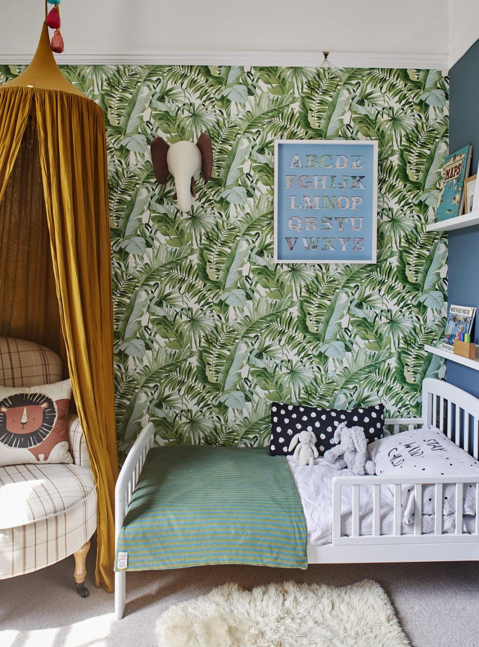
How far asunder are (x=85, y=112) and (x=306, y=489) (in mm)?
1929

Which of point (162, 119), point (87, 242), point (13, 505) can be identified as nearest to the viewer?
point (13, 505)

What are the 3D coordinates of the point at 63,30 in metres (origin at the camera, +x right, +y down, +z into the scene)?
(-0.95, -1.57, 2.62)

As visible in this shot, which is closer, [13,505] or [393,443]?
[13,505]

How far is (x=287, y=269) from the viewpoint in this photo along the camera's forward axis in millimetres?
2723

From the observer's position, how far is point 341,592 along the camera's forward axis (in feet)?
6.84

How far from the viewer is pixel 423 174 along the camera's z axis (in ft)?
8.95

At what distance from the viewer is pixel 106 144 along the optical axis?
2.38m

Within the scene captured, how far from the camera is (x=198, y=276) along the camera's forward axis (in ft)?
8.90

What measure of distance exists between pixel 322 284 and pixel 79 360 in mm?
1360

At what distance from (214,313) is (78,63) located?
1531 millimetres

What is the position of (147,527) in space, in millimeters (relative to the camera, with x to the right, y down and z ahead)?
(-364, 807, 1934)

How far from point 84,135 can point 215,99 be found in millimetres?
847

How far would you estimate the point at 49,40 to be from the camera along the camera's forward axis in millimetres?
2352

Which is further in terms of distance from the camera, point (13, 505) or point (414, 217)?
point (414, 217)

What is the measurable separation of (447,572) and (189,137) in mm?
2544

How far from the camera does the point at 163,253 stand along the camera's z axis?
2697mm

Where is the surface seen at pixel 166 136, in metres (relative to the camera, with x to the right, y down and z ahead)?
(-0.40, -1.02, 2.66)

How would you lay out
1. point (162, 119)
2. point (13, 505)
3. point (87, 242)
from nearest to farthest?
point (13, 505)
point (87, 242)
point (162, 119)

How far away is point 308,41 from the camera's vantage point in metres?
2.66

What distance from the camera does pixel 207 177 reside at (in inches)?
102

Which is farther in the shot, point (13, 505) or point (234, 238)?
point (234, 238)

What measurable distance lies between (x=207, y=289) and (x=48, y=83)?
123 centimetres
